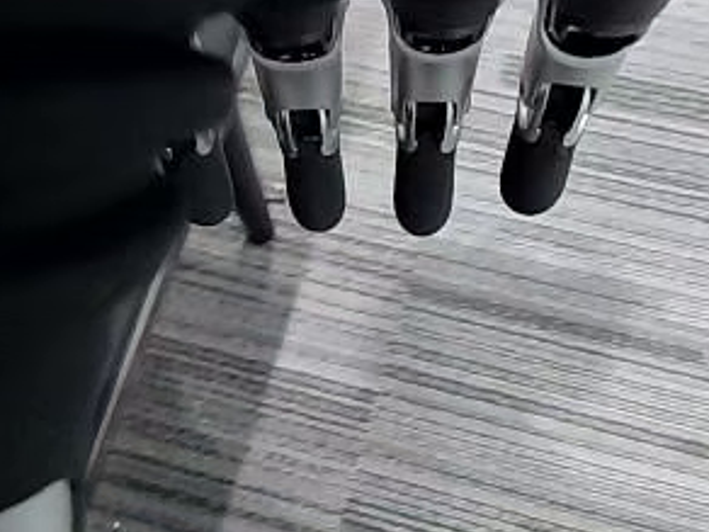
Measured in 3D, the distance from the point at (625, 467) to the point at (248, 438) is 28.2 centimeters.
Of the two, the point at (481, 27) and the point at (202, 287), the one nearest the camera is the point at (481, 27).
In camera coordinates, the point at (479, 253) has a depth of 61.4 centimeters.
